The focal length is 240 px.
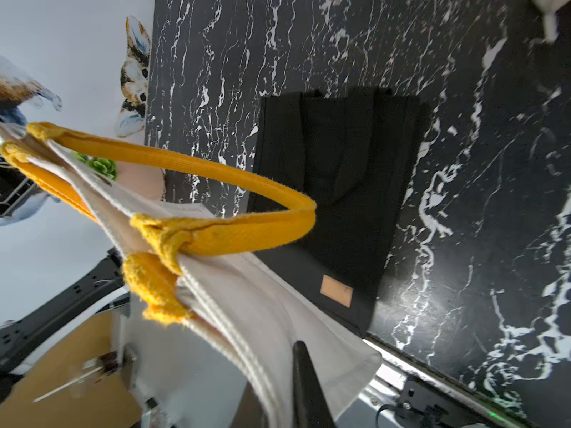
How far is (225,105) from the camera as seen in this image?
493 millimetres

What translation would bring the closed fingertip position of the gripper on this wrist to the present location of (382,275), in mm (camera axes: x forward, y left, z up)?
(248, -137, -31)

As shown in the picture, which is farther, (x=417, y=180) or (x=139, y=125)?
(x=139, y=125)

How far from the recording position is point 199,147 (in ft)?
1.788

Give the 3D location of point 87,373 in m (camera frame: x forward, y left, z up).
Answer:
(0.804, 0.669, -0.504)

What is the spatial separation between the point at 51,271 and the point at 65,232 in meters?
0.105

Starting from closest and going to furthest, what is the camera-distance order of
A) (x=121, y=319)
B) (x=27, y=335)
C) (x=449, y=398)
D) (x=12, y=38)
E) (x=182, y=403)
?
(x=449, y=398) < (x=27, y=335) < (x=12, y=38) < (x=182, y=403) < (x=121, y=319)

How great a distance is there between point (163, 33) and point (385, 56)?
0.554 metres

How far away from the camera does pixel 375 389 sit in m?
0.357

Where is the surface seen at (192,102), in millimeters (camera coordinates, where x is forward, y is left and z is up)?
(550, 212, 236)

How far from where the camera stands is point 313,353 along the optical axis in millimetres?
128

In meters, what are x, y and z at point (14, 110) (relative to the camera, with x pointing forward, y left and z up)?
(0.515, 0.577, 0.205)

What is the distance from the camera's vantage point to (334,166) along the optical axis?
0.355 m

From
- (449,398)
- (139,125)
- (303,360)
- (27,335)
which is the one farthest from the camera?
(139,125)

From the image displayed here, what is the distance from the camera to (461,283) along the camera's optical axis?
291 mm

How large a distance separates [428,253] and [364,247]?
0.267 ft

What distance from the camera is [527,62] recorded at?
0.826 feet

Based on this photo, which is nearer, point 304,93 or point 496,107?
point 496,107

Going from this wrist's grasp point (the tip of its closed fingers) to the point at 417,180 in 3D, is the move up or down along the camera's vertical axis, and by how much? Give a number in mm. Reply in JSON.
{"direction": "up", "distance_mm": 92}

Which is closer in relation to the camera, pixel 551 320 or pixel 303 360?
pixel 303 360

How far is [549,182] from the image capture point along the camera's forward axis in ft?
0.811

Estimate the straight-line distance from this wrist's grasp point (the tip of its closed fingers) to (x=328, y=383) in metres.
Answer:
0.043

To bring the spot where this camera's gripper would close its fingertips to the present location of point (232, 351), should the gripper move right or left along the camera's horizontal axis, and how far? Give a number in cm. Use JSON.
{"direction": "left", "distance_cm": 1.8}

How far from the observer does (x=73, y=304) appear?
16.13 inches

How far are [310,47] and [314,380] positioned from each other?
0.428 m

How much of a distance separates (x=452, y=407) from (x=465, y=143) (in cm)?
30.8

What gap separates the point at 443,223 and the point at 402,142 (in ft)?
0.352
